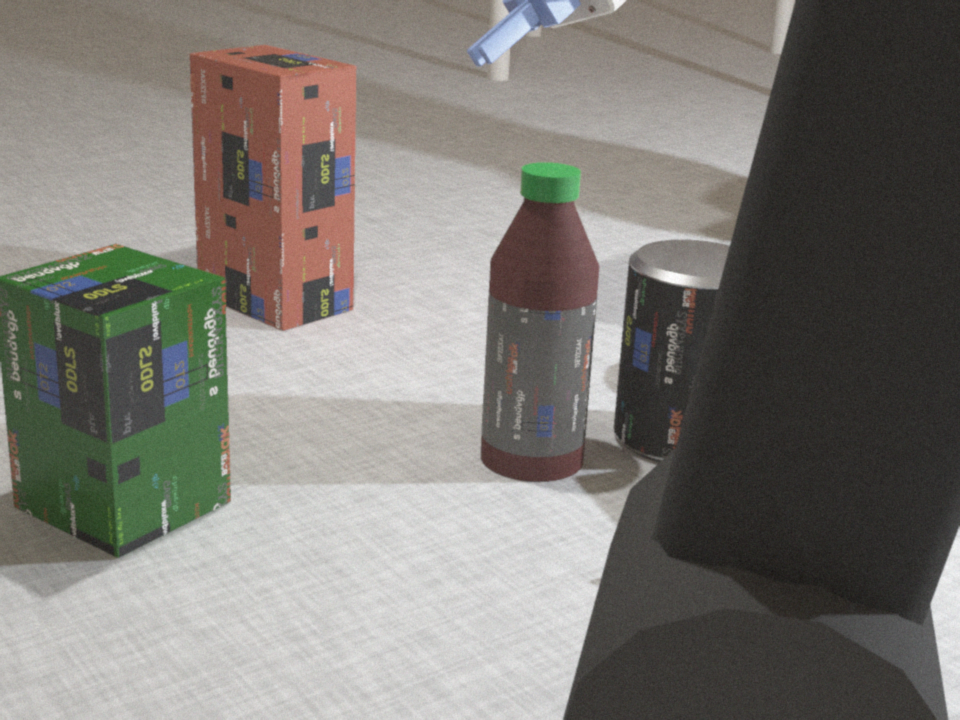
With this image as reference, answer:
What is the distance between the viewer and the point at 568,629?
59.6 cm

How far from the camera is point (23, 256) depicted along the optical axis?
1029mm

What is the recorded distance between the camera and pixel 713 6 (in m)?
2.544

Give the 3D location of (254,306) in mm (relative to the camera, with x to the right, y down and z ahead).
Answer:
(-153, -36, 924)

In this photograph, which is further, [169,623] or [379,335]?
[379,335]

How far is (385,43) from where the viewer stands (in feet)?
6.540

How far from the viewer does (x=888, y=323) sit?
31.6cm

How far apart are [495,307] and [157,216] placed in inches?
20.74

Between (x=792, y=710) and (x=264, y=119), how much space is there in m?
0.618

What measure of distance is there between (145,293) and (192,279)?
0.091 feet

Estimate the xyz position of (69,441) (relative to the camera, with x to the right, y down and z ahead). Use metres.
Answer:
(-0.189, 0.038, 0.628)

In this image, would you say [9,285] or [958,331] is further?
[9,285]

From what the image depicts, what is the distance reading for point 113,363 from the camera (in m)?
0.599

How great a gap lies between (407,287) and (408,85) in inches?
30.11

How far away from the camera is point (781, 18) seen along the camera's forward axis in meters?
2.049

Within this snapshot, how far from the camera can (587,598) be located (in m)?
0.620

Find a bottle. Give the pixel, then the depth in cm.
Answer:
[540,333], 69.2 cm

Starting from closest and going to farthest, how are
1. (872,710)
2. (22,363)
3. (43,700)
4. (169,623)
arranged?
1. (872,710)
2. (43,700)
3. (169,623)
4. (22,363)
